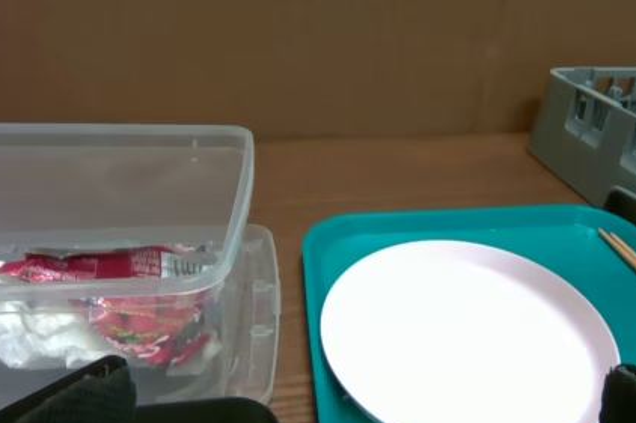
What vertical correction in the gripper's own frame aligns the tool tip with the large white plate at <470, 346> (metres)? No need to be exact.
It's 0.15 m down in the gripper's frame.
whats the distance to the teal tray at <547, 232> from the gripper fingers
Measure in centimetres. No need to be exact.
It's 39 cm.
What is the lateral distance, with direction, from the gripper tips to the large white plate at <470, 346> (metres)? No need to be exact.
0.07 m right, approximately.
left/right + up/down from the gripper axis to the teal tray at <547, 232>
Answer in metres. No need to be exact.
Move 0.16 m right and 0.15 m down.
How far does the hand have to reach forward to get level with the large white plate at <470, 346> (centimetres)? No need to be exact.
18 cm ahead.
